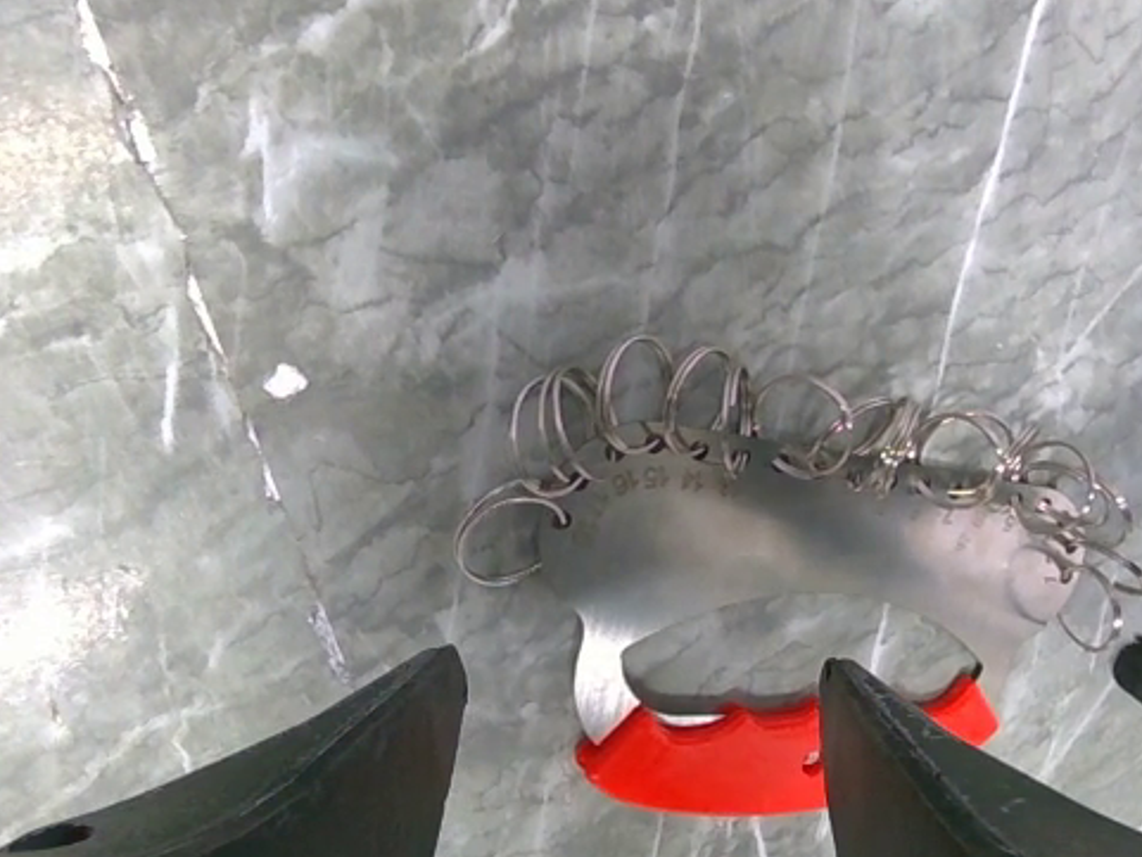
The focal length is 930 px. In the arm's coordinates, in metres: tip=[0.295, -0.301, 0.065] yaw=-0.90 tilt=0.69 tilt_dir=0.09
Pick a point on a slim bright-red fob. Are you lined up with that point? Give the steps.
Slim bright-red fob: at (737, 770)
Going straight down, the gripper lands at: (545, 573)
Error right in the image ≈ 0.043 m
Error up in the image ≈ -0.054 m
Image right, in the arm's axes = (cos(yaw), sin(yaw)) = (cos(-0.90), sin(-0.90)) = (0.622, -0.783)
Image up, in the arm's axes = (-sin(yaw), cos(yaw)) = (0.783, 0.622)
Move = error right × image right + error up × image up = 0.043 × (0.622, -0.783) + (-0.054) × (0.783, 0.622) = (-0.016, -0.067) m
Target = tip + move = (0.295, -0.301) + (-0.016, -0.067) = (0.279, -0.368) m
Distance to move = √((-0.016)² + (-0.067)²) = 0.069 m
Lined up (within 0.02 m)? 0.069 ≥ 0.02, so no
